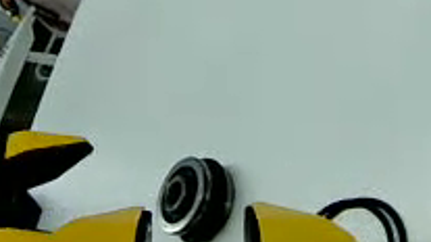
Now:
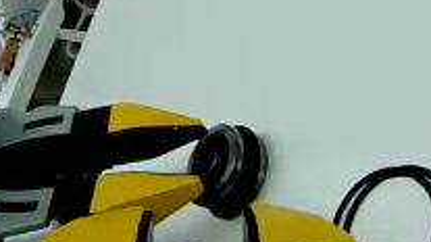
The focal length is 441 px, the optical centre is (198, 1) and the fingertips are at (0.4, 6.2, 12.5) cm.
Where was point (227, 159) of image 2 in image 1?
[196, 190]
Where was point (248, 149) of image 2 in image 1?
[216, 180]
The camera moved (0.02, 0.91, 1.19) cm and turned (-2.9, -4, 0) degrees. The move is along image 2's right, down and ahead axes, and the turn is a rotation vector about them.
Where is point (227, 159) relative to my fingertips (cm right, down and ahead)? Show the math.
Same point in image 1: (196, 190)
Lens distortion: too large to triangulate
Estimated depth ≈ 18.7 cm
Right of the camera ≈ 1.3 cm
Down from the camera ≈ 7.0 cm
Offset = (right, down, depth) − fingertips = (1.3, 7.0, 18.7) − (0.4, 6.2, 12.5) = (0.9, 0.8, 6.2) cm
Is that point where the fingertips would close? no
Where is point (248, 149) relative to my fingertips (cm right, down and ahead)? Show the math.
Same point in image 1: (216, 180)
Lens distortion: too large to triangulate
Estimated depth ≈ 18.7 cm
Right of the camera ≈ 2.2 cm
Down from the camera ≈ 6.5 cm
Offset = (right, down, depth) − fingertips = (2.2, 6.5, 18.7) − (0.4, 6.2, 12.5) = (1.8, 0.3, 6.2) cm
Is that point where the fingertips would close? no
